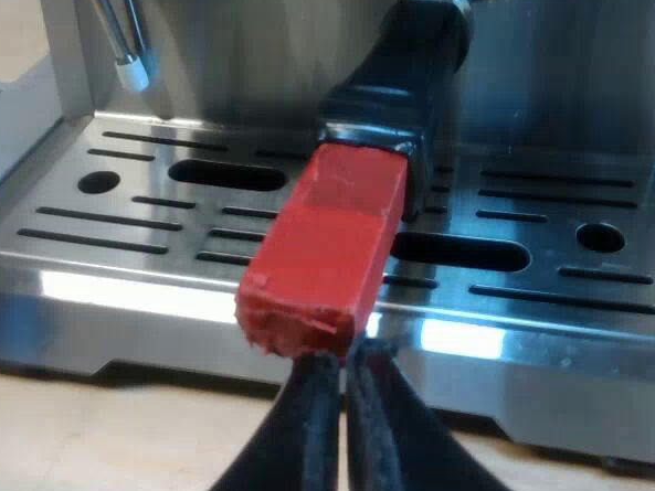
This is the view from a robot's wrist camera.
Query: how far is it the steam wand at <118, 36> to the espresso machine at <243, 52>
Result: around 0.060 metres
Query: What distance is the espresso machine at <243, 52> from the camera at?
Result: around 0.332 metres
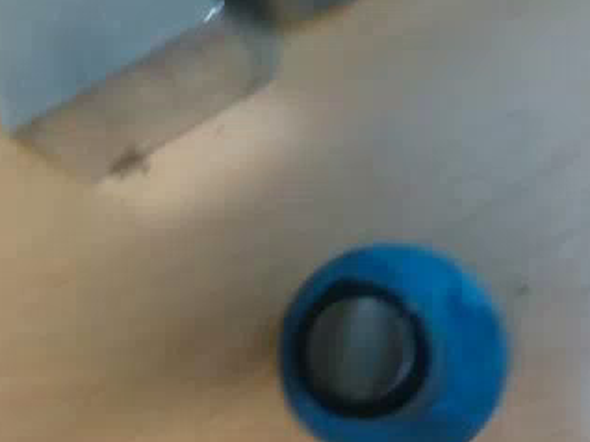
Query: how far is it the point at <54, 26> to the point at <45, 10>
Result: around 0.004 metres
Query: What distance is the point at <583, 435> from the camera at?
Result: around 0.244 metres
